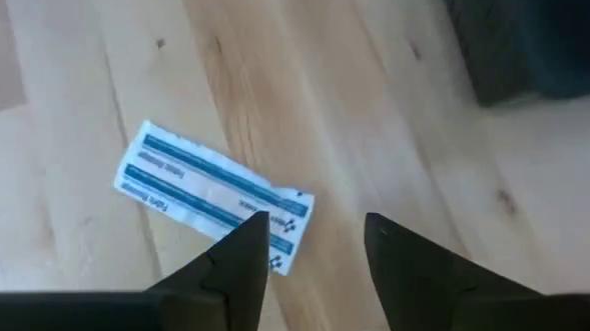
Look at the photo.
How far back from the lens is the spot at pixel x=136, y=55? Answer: 155 mm.
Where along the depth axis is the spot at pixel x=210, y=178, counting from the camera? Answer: 142 mm.
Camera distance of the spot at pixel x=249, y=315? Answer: 77 mm.
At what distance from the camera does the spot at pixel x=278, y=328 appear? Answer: 129 mm.
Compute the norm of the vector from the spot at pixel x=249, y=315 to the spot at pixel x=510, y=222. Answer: 112 mm.
